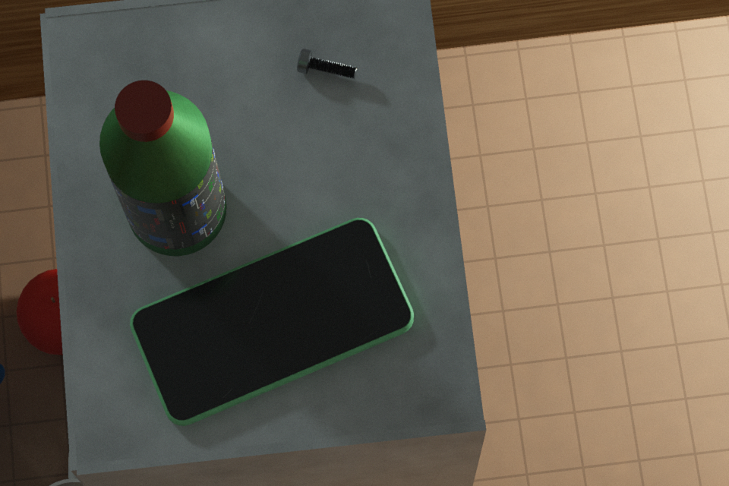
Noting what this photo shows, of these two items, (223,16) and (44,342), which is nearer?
(223,16)

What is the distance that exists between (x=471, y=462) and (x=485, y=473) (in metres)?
0.50

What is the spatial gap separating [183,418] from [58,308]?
1.942 feet

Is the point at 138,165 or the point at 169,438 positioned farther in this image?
the point at 169,438

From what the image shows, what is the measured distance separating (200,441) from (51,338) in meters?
0.60

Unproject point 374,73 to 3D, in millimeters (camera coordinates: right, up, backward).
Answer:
(6, 106, -1238)

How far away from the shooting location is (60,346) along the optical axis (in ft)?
5.73

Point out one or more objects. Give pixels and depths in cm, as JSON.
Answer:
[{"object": "bolt", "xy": [323, 65], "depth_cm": 122.8}]

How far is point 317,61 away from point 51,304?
587 mm

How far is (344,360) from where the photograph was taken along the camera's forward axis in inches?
46.66

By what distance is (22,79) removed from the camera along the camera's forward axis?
7.201 ft

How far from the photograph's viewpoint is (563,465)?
1.76 m

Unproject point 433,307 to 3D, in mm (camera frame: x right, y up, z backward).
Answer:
(42, -39, -1194)

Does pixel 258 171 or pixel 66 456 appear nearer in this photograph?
pixel 258 171

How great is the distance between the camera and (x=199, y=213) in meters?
1.15

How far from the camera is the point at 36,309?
1.74 m

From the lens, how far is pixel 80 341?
3.905 feet

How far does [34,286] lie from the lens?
5.734 ft
